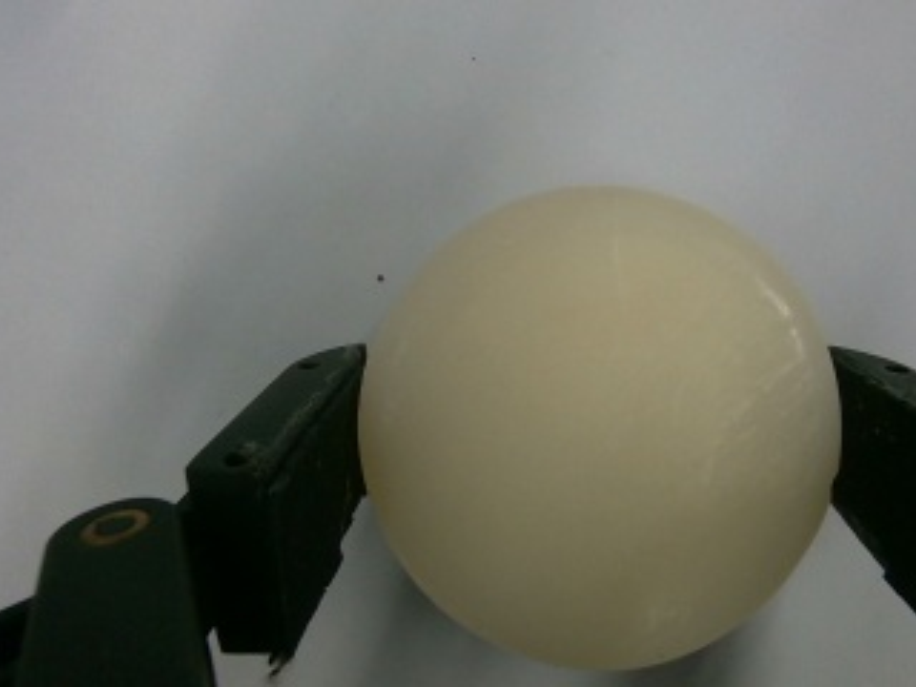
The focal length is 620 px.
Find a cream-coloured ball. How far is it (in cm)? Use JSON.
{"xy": [602, 422], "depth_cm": 7.2}
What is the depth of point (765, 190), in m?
0.118
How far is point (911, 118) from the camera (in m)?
0.119
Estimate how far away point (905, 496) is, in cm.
7.7
